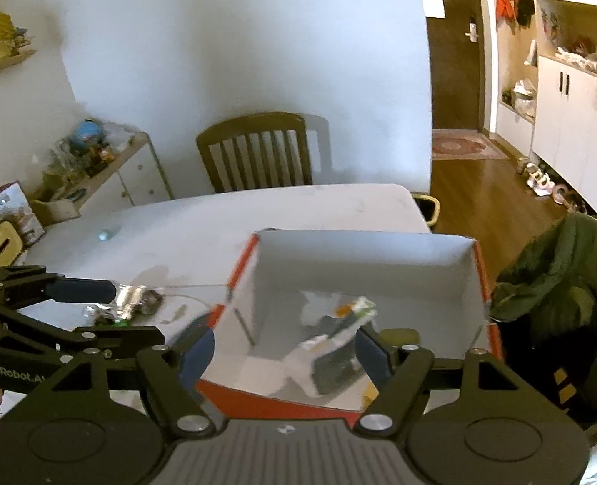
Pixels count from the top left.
The z-distance from the camera to the spot at x=101, y=313 is 16.9 in.
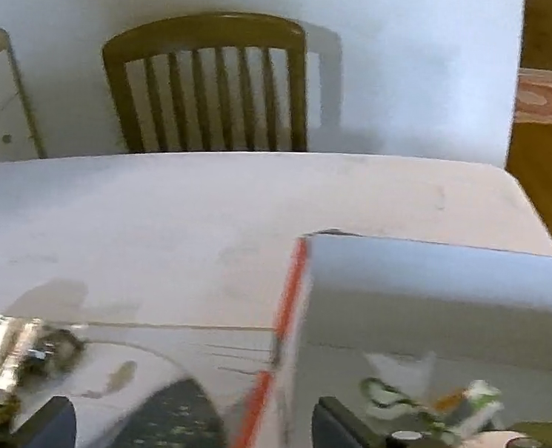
The z-distance from the camera to the spot at x=182, y=142 is 50.7 in.
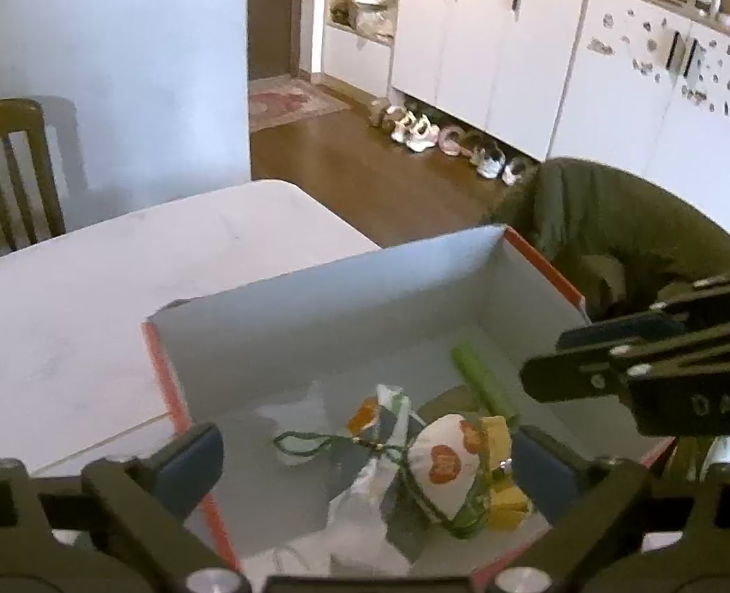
The z-distance from the camera to the spot at x=709, y=53 is 49.9 in.
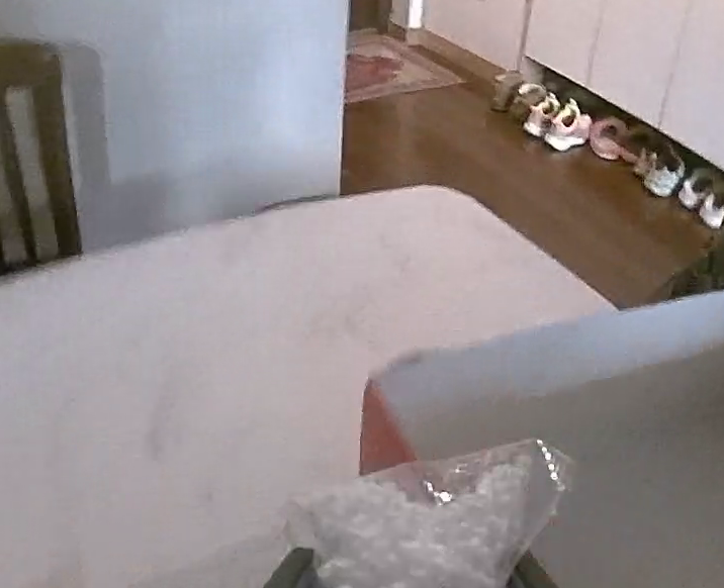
The z-distance from the camera to the spot at x=635, y=242 is 79.0 in.
